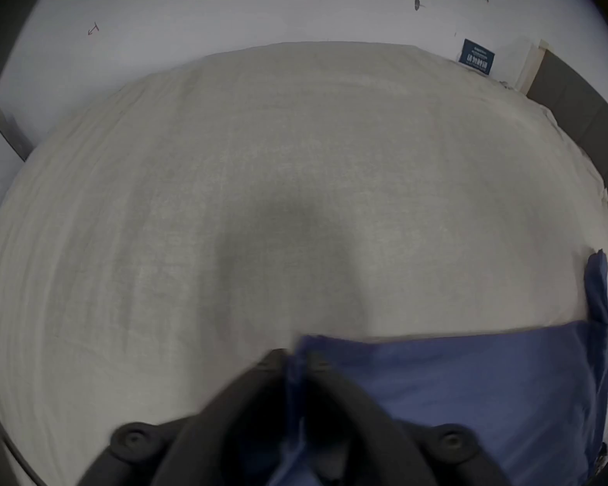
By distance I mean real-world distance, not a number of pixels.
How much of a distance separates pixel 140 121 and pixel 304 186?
0.282 m

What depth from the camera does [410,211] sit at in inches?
5.86

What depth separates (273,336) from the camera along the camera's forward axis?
109 mm

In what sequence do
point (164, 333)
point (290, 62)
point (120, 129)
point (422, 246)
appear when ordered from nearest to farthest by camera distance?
point (164, 333) → point (422, 246) → point (120, 129) → point (290, 62)

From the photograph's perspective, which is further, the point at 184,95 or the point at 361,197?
the point at 184,95

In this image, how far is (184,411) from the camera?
0.086 metres

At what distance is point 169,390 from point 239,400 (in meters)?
0.069

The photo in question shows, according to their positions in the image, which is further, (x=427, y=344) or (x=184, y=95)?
(x=184, y=95)

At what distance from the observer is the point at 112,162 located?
184 mm

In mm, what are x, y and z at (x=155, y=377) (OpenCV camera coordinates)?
(-87, 78, 93)

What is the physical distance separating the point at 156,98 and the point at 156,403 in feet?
1.390

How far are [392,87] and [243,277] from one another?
1.064 feet

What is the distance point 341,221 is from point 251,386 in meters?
0.109

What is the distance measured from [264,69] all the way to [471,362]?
1.434 ft

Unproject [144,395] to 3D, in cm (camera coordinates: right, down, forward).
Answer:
(-9.5, 9.1, 8.6)

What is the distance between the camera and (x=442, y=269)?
12.9 centimetres

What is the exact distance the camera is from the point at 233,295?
0.119 metres

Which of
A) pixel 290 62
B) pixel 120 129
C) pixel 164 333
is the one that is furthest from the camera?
pixel 290 62

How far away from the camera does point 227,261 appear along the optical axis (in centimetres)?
12.8

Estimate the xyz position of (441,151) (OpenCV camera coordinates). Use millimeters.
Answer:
(140, -94, 185)

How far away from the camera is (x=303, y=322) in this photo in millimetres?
113

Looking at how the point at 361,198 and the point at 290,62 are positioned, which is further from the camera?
the point at 290,62

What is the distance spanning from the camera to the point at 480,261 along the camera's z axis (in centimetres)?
13.2
